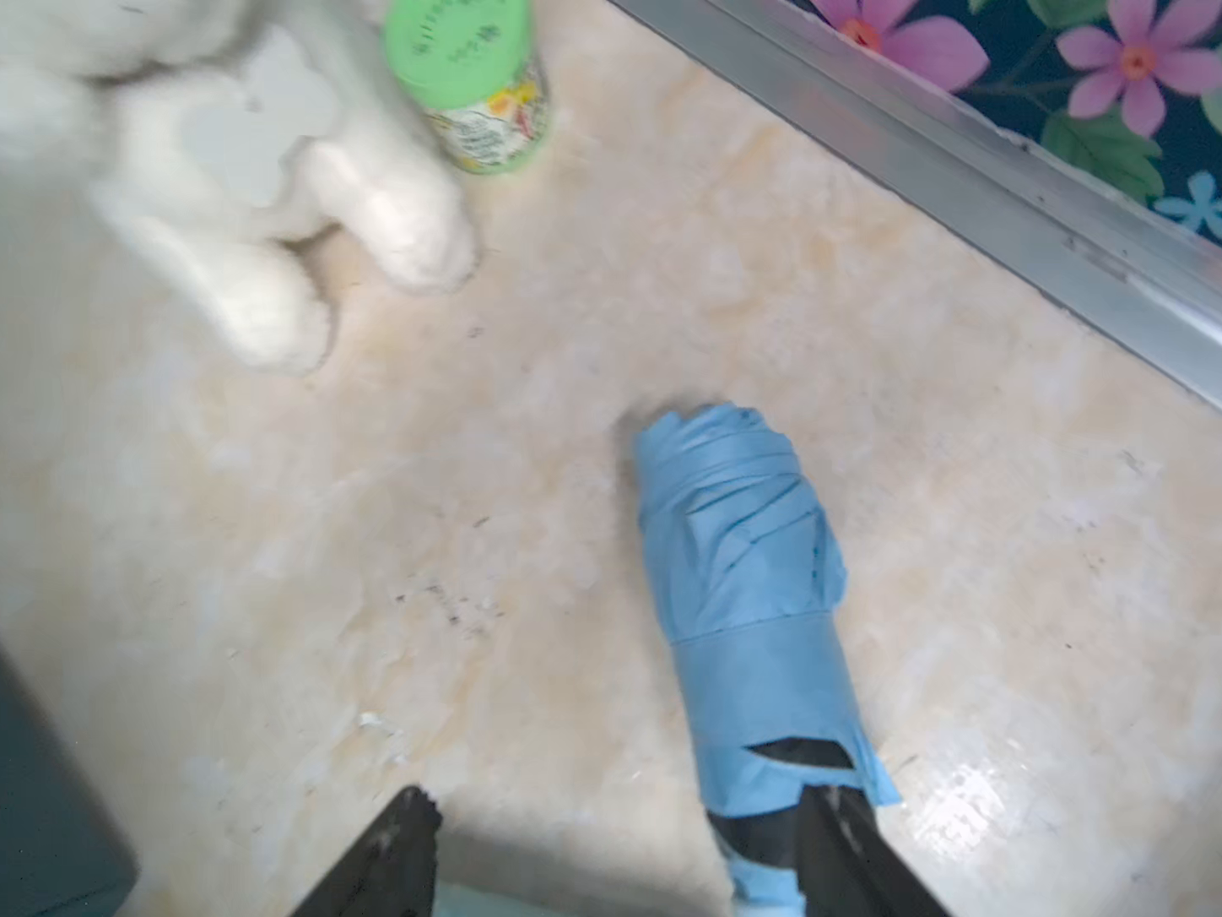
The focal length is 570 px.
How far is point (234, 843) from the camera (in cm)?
24.0
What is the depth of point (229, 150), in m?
0.206
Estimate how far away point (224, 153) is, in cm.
20.6
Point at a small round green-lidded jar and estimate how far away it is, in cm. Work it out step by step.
Pixel: (461, 52)
Opposite edges: (408, 93), (539, 70)
Apparent size = √((539 − 408)² + (93 − 70)²) = 133 px
True size ≈ 6.0 cm
Depth = focal length × true size ÷ apparent size = 570 × 6.0 ÷ 133 = 25.7 cm
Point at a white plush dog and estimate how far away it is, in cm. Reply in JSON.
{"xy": [184, 132], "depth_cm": 19.7}
